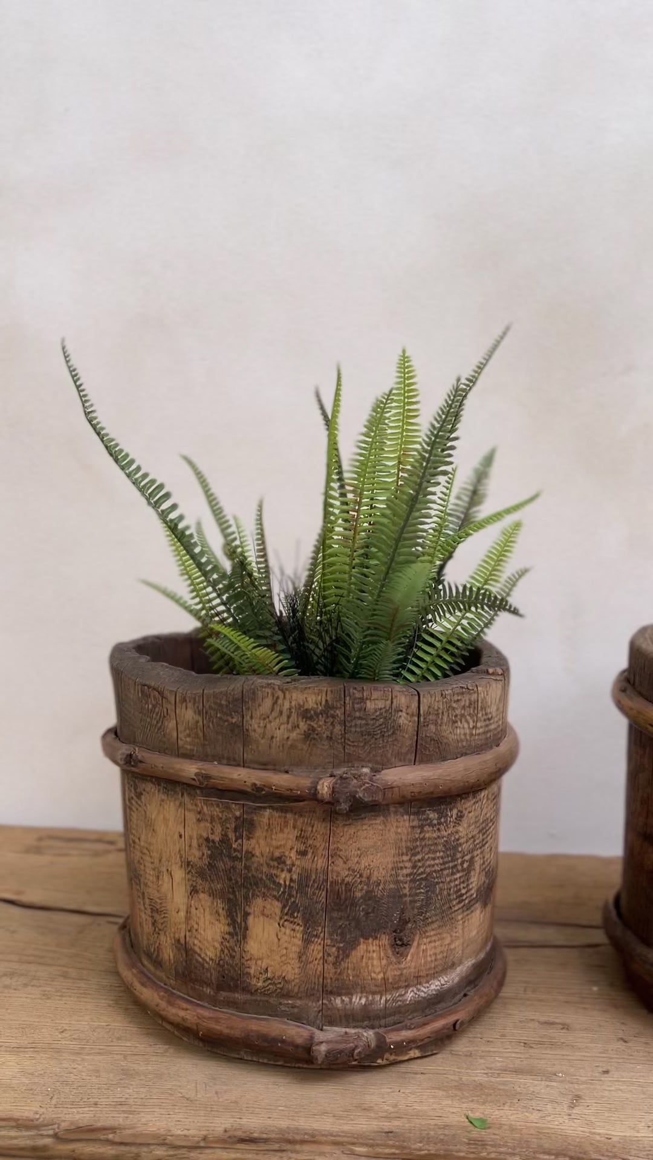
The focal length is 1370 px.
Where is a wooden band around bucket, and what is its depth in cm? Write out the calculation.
Pixel: (326, 781)
Opposite edges: (106, 753), (496, 777)
Size in the image = √((496 − 106)² + (777 − 753)²) = 391 px
Actual size ≈ 26.0 cm
Distance from the camera = focal length × actual size / size in the image = 1370 × 26.0 / 391 = 91.1 cm
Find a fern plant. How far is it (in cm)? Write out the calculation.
Pixel: (352, 551)
Opposite edges: (150, 586), (519, 523)
Size in the image = √((519 − 150)² + (586 − 523)²) = 374 px
Actual size ≈ 26.1 cm
Distance from the camera = focal length × actual size / size in the image = 1370 × 26.1 / 374 = 95.6 cm
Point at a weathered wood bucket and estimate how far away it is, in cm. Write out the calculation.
Pixel: (308, 854)
Opposite edges: (162, 638), (437, 1049)
Size in the image = √((437 − 162)² + (1049 − 638)²) = 495 px
Actual size ≈ 33.6 cm
Distance from the camera = focal length × actual size / size in the image = 1370 × 33.6 / 495 = 93.0 cm
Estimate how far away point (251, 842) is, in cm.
91.6
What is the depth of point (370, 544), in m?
0.912
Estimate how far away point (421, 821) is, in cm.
92.2
